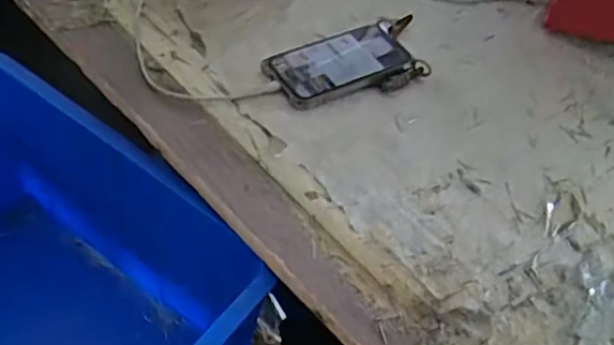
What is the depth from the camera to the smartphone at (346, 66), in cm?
61.5
